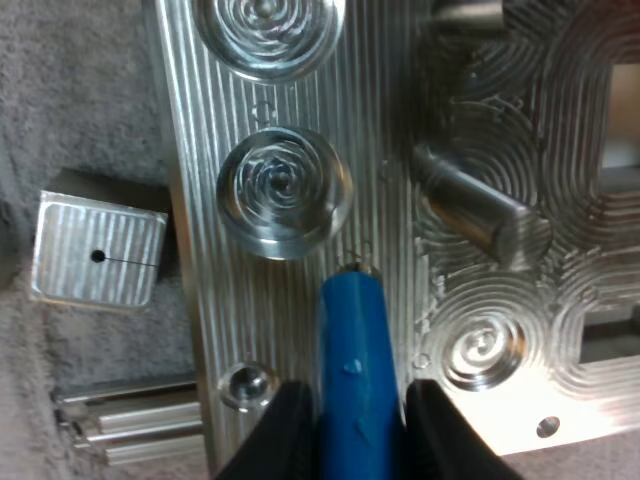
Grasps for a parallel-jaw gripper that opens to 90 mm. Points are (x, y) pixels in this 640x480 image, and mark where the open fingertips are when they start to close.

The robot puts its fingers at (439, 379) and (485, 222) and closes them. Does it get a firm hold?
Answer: No

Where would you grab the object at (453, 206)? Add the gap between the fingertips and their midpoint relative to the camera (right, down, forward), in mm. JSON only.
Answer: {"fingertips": [[433, 261], [514, 153]], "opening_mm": 39, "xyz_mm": [43, -12, 180]}

